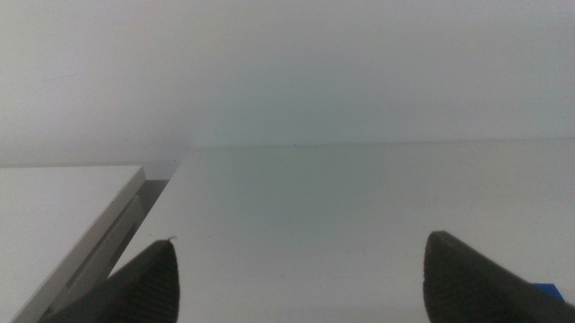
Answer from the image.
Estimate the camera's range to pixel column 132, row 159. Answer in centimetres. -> 67.6 cm
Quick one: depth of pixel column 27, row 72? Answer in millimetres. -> 610 mm
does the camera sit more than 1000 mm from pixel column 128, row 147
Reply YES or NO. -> NO
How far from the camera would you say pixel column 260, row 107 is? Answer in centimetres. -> 62.1 cm
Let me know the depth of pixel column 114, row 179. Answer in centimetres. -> 57.5 cm
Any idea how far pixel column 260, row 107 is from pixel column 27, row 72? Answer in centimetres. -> 35.1 cm
